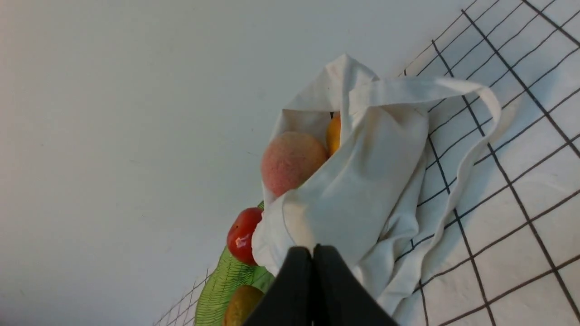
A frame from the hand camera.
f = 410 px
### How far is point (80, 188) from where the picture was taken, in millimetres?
709 millimetres

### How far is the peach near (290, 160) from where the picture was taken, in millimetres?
418 millimetres

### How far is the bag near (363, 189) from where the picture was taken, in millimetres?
342 millimetres

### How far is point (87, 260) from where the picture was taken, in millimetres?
825 millimetres

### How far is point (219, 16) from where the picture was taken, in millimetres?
533 millimetres

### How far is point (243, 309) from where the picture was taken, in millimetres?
502 millimetres

